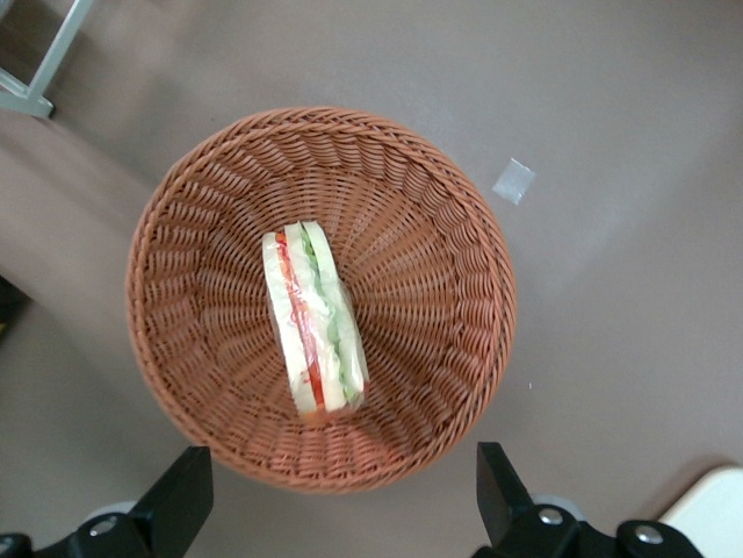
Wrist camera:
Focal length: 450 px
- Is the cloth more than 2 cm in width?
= no cloth visible
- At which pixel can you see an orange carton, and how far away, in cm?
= orange carton not found
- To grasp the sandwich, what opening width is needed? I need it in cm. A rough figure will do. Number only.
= 5
